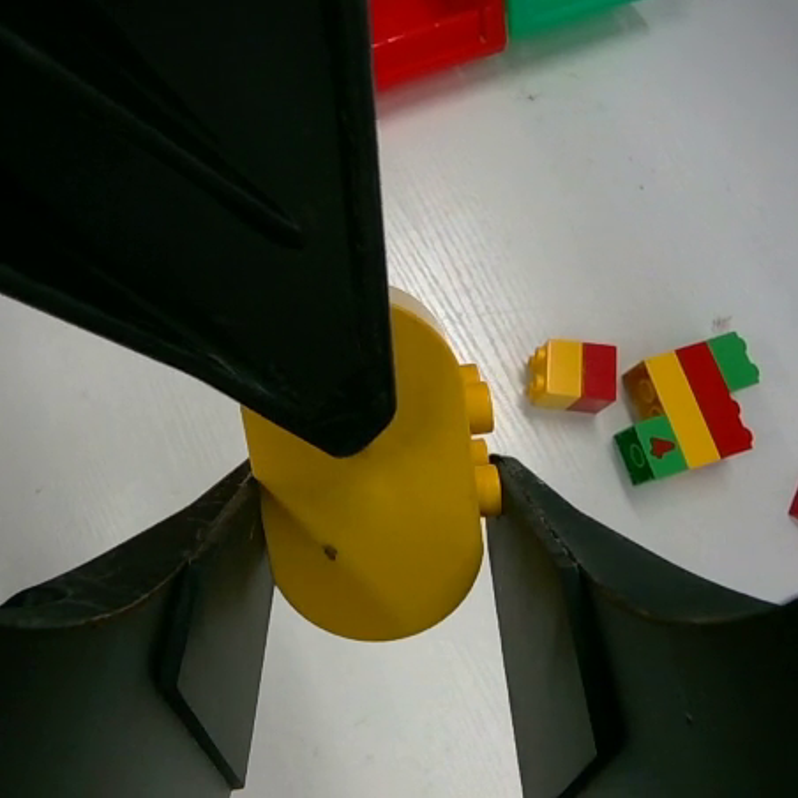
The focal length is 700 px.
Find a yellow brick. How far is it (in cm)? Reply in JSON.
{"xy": [664, 369], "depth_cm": 37.5}
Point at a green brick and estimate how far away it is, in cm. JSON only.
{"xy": [731, 355], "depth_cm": 37.9}
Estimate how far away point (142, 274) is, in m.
0.083
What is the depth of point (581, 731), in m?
0.075
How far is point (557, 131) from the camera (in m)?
0.449
